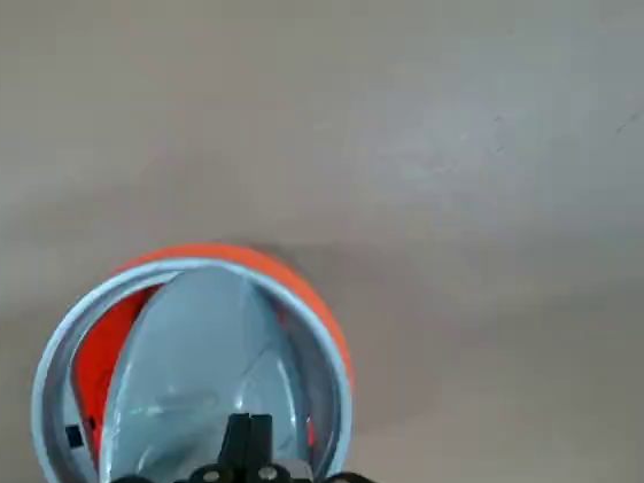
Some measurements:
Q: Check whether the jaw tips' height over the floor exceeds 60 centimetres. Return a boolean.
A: false
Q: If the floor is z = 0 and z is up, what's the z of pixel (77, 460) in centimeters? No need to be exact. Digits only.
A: 19
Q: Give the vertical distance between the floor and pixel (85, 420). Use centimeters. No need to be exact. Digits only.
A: 20
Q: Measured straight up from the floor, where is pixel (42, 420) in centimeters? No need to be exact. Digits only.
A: 20
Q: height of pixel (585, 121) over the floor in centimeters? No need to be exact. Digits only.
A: 0
